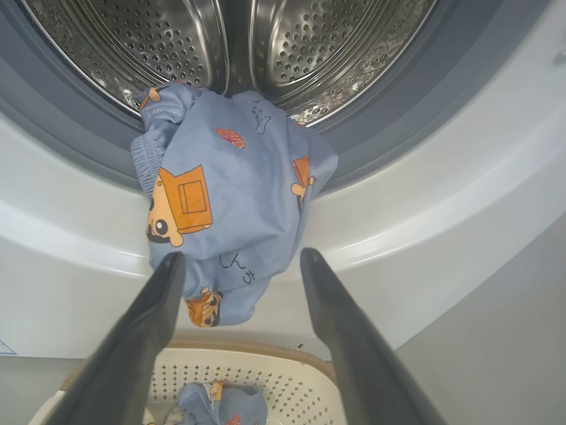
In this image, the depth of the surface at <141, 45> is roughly 418mm.
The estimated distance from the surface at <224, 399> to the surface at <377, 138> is 309mm.
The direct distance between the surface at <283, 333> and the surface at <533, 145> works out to 289mm.
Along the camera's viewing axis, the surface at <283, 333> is 348mm out.
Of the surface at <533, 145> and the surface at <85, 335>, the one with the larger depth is the surface at <85, 335>.
